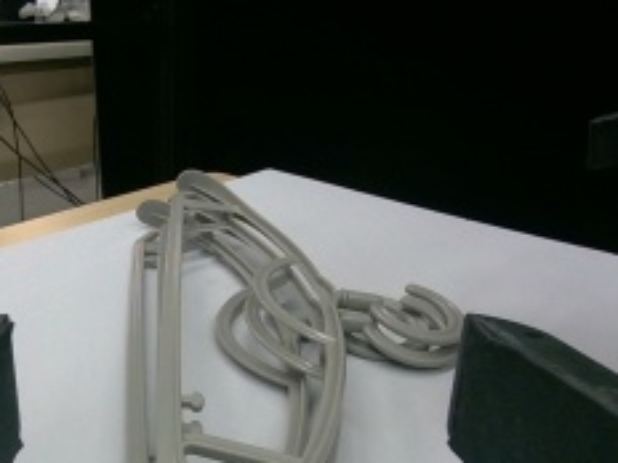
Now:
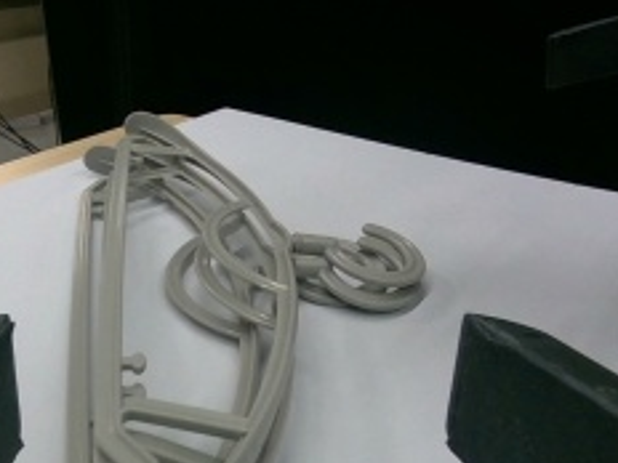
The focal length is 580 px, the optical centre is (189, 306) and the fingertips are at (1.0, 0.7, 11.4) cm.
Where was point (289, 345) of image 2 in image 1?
[339, 392]
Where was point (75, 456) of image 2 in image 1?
out of view
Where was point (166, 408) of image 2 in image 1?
[224, 444]
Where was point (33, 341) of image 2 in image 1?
[88, 384]
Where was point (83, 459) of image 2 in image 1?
out of view
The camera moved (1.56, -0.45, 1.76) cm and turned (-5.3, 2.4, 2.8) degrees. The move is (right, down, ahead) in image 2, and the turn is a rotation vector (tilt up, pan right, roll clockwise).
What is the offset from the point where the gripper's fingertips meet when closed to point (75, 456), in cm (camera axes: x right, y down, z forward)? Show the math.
In image 1: out of view, so can't triangulate
Depth ~ 23.7 cm
Right of the camera = (x - centre x) * depth / focal length = (75 - 189) * 23.7 / 580 = -4.7 cm
Down from the camera = (y - centre y) * depth / focal length = (456 - 306) * 23.7 / 580 = 6.1 cm
Offset = (right, down, depth) - fingertips = (-4.7, 6.1, 23.7) - (1.0, 0.7, 11.4) = (-5.7, 5.4, 12.3) cm
Would the fingertips close on that exact spot? no
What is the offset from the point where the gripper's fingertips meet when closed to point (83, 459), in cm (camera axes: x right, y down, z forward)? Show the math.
In image 1: out of view, so can't triangulate
Depth ~ 23.2 cm
Right of the camera = (x - centre x) * depth / focal length = (83 - 189) * 23.2 / 580 = -4.2 cm
Down from the camera = (y - centre y) * depth / focal length = (459 - 306) * 23.2 / 580 = 6.1 cm
Offset = (right, down, depth) - fingertips = (-4.2, 6.1, 23.2) - (1.0, 0.7, 11.4) = (-5.2, 5.4, 11.8) cm
Would the fingertips close on that exact spot? no
